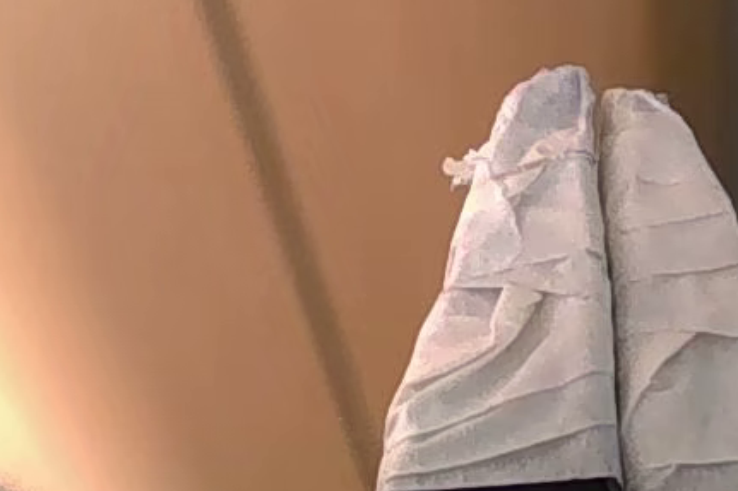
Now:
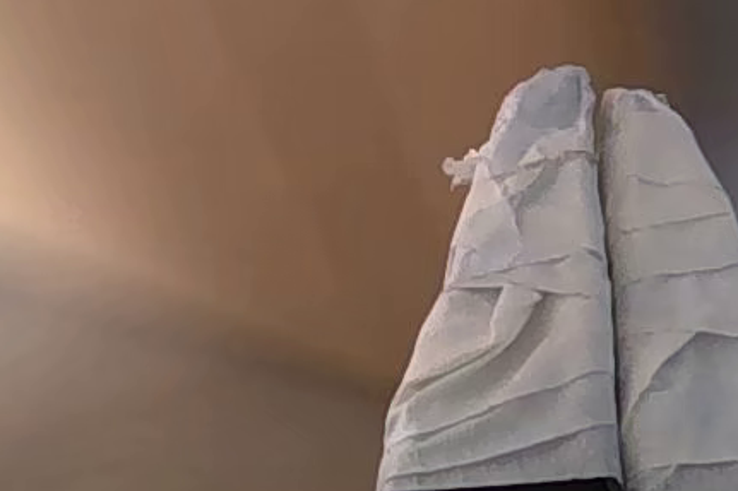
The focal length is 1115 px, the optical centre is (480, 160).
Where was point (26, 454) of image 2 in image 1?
out of view
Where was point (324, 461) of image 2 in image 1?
out of view
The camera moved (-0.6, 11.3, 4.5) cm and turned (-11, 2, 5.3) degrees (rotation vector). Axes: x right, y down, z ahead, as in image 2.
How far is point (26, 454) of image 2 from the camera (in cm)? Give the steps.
Match in image 1: out of view, so can't triangulate
Depth ≈ 86.6 cm
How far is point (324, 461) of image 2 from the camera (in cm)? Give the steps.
Match in image 1: out of view, so can't triangulate
Depth ≈ 81.7 cm
